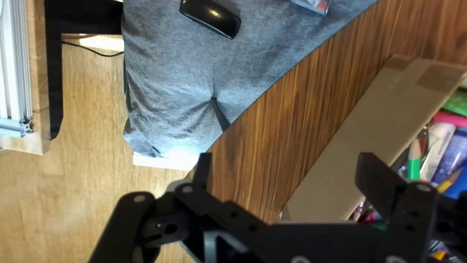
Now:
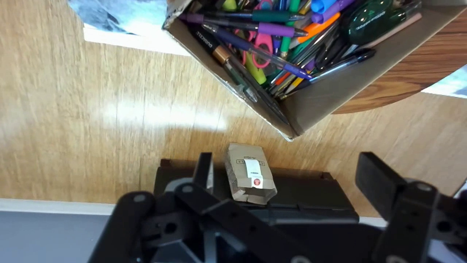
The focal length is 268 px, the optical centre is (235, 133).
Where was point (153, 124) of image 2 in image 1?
hidden
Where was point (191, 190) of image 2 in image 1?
on the gripper
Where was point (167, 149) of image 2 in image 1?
hidden
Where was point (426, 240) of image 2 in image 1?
on the gripper
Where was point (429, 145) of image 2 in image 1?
out of view
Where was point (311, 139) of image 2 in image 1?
hidden
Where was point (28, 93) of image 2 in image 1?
[91, 195]
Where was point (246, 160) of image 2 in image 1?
out of view
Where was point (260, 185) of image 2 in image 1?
out of view
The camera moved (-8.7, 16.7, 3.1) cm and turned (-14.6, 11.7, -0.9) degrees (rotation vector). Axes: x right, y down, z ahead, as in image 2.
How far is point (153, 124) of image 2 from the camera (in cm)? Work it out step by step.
Same point in image 1: hidden, so can't triangulate
Estimated depth ≈ 152.3 cm
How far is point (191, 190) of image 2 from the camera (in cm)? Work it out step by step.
Same point in image 1: it moves with the camera, so can't triangulate
Estimated depth ≈ 11.4 cm
